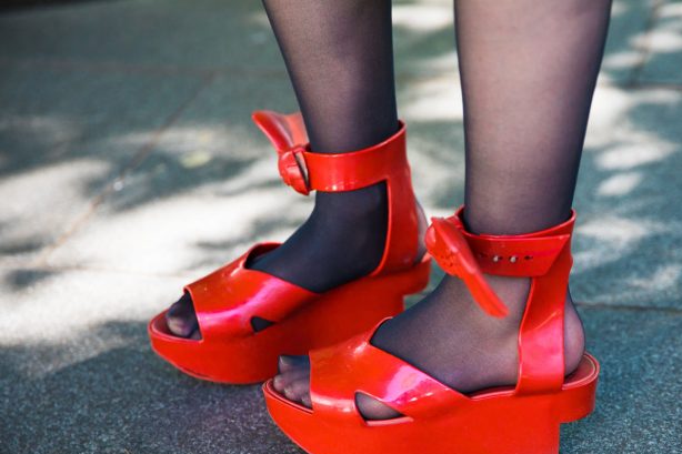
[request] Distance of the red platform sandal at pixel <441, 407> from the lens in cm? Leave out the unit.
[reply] 99.9
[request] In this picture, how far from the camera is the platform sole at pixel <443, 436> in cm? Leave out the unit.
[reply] 101.2
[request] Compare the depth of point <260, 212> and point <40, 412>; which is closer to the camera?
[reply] point <40, 412>
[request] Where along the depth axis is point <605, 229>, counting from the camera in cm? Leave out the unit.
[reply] 133.8
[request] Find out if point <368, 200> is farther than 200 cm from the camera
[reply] no
